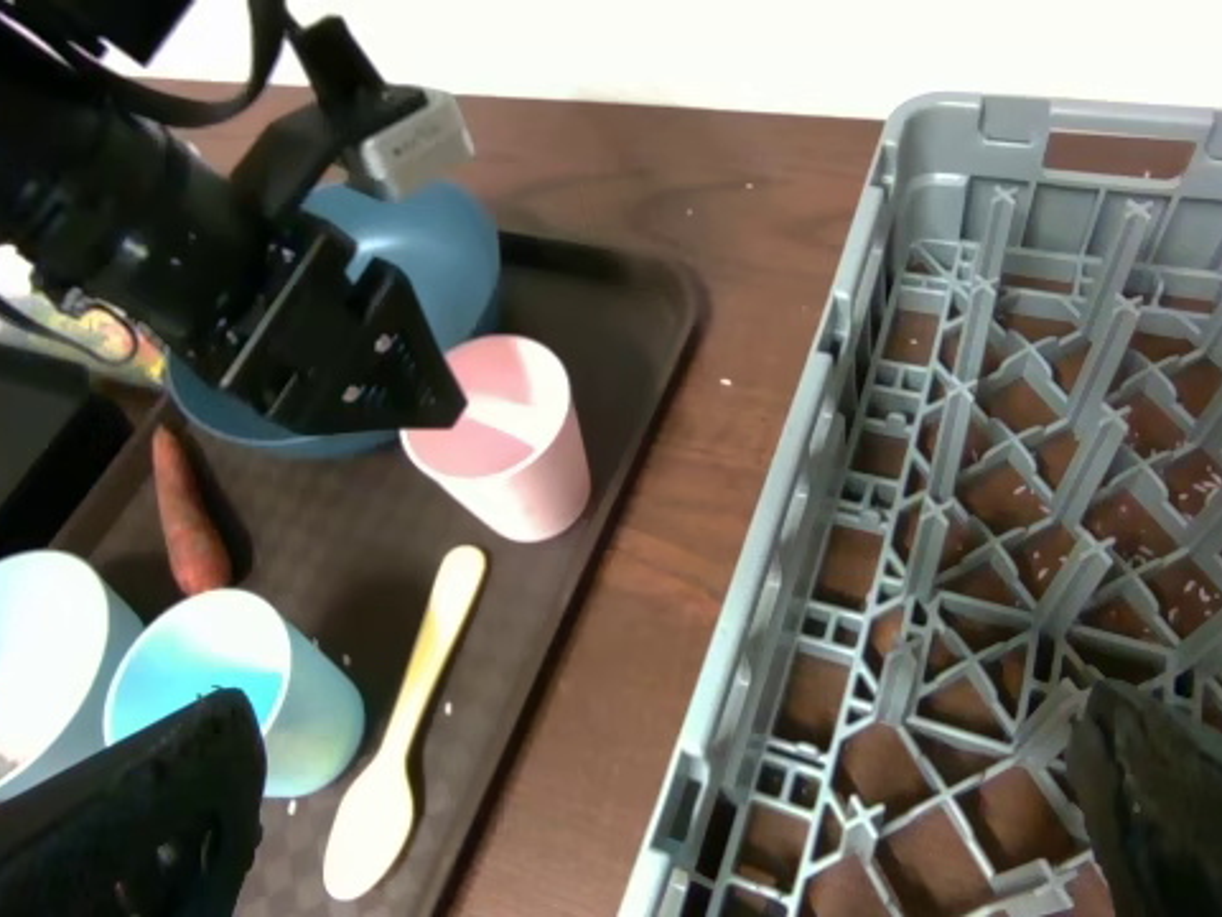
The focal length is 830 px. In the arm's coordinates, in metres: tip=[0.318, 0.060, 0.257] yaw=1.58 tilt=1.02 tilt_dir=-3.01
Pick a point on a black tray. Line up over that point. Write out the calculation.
Black tray: at (344, 526)
Spot straight below the gripper: below the image
Gap right in the image ≈ -0.218 m
Gap up in the image ≈ 0.186 m
Image right, in the arm's axes = (cos(yaw), sin(yaw)) = (cos(1.58), sin(1.58)) = (-0.009, 1.000)
Image up, in the arm's axes = (-sin(yaw), cos(yaw)) = (-1.000, -0.009)
Move = gap right * image right + gap up * image up = -0.218 * (-0.009, 1.000) + 0.186 * (-1.000, -0.009) = (-0.184, -0.220) m
Goal = tip + move = (0.318, 0.060) + (-0.184, -0.220) = (0.134, -0.160) m
Length of the move = sqrt((-0.184)^2 + (-0.220)^2) = 0.287 m
Lined up before moving (within 0.02 m)? 0.287 >= 0.02, so no
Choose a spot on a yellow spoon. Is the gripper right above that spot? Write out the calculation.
Yellow spoon: at (372, 824)
Spot straight below the gripper: below the image
Gap right in the image ≈ -0.172 m
Gap up in the image ≈ 0.038 m
Image right, in the arm's axes = (cos(yaw), sin(yaw)) = (cos(1.58), sin(1.58)) = (-0.009, 1.000)
Image up, in the arm's axes = (-sin(yaw), cos(yaw)) = (-1.000, -0.009)
Move = gap right * image right + gap up * image up = -0.172 * (-0.009, 1.000) + 0.038 * (-1.000, -0.009) = (-0.036, -0.172) m
Goal = tip + move = (0.318, 0.060) + (-0.036, -0.172) = (0.282, -0.112) m
Length of the move = sqrt((-0.036)^2 + (-0.172)^2) = 0.176 m
Lined up (within 0.02 m)? 0.176 >= 0.02, so no
